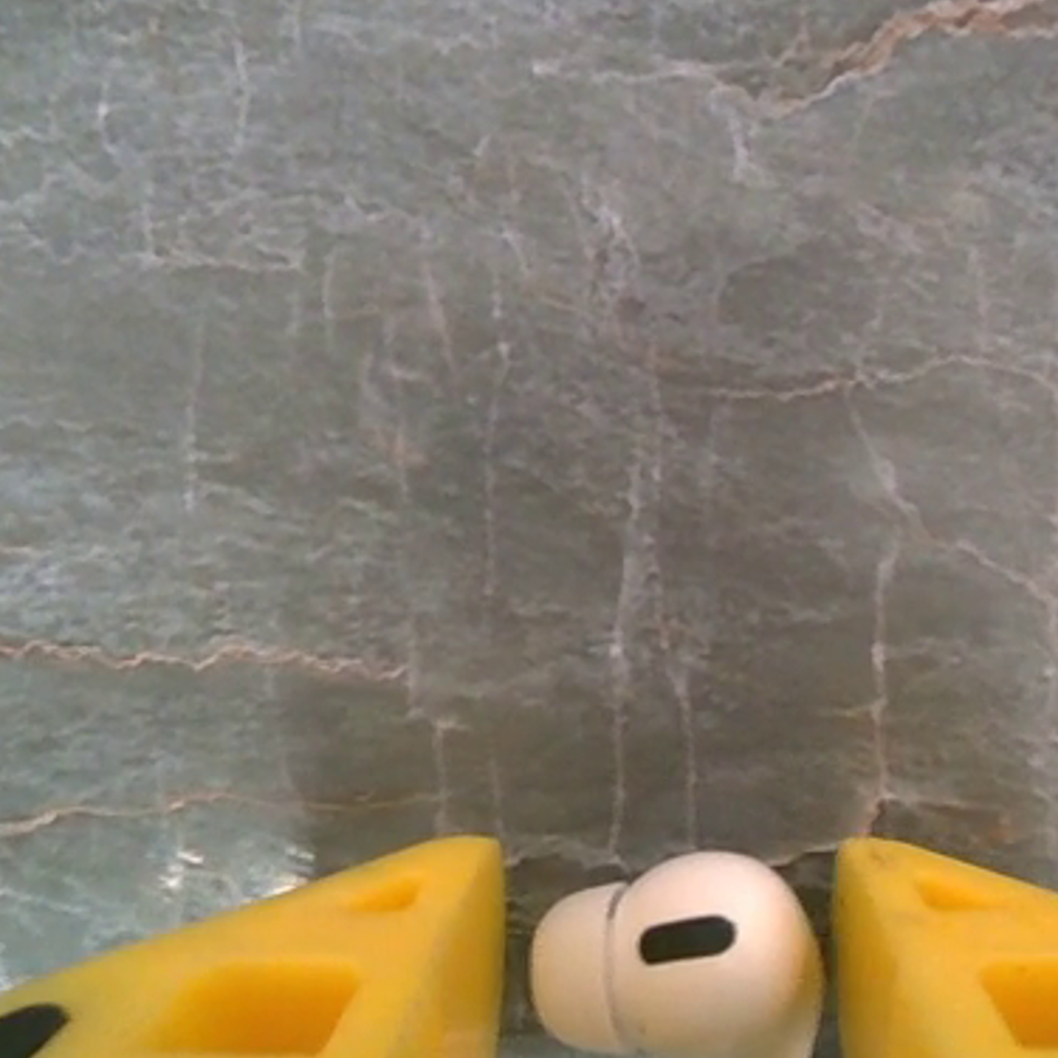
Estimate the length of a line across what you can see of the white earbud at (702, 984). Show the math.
Real size ~ 1.6 cm
Opposite edges: (650, 1053), (783, 881)
Apparent size = sqrt((783 - 650)**2 + (1053 - 881)**2) = 217 px
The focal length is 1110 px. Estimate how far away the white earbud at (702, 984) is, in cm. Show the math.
Distance from the camera = focal length * real size / apparent size = 1110 * 1.6 / 217 = 8.2 cm
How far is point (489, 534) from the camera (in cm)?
9.1
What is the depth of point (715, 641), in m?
0.092
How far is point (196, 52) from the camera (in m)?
0.087
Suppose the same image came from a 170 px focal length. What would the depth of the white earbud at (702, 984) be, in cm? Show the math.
Distance from the camera = focal length * real size / apparent size = 170 * 1.6 / 217 = 1.3 cm
